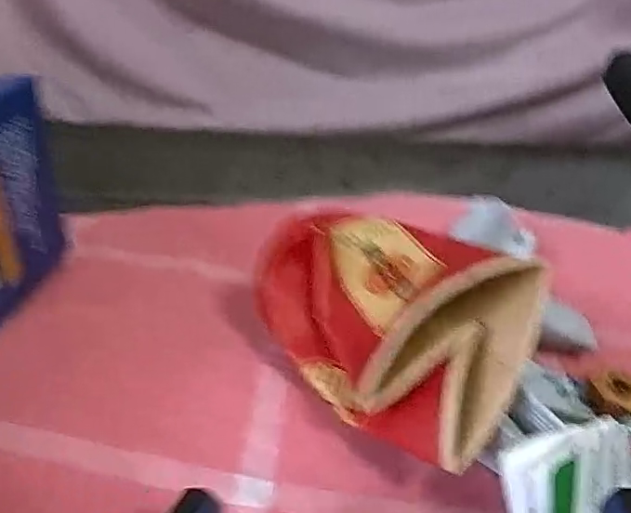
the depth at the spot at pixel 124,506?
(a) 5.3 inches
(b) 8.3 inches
(a) 5.3 inches
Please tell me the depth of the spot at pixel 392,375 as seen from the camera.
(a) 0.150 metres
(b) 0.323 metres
(a) 0.150 metres
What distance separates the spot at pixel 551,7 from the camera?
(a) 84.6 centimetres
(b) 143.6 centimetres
(a) 84.6 centimetres
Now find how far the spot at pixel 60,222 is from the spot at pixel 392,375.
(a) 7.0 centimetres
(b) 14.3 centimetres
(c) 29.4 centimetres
(b) 14.3 centimetres
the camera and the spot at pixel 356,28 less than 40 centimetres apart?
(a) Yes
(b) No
(b) No
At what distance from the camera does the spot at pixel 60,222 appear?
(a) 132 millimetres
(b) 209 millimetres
(b) 209 millimetres
